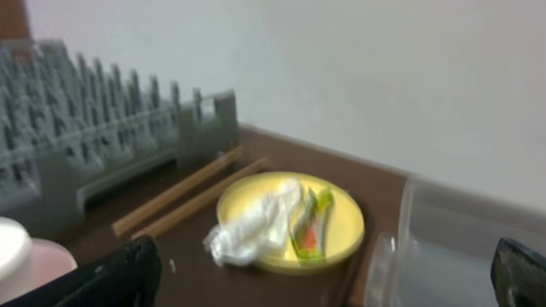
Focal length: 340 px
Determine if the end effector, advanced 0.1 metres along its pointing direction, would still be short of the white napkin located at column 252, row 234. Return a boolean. True
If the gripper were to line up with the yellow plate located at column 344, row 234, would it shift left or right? Right.
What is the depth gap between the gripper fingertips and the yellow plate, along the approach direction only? 0.267 metres.
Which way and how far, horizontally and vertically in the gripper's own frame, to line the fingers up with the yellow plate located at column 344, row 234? Right by 0.026 metres, down by 0.209 metres.
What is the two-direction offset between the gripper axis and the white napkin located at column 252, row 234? Left by 0.079 metres, down by 0.179 metres.
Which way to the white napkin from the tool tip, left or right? Left.
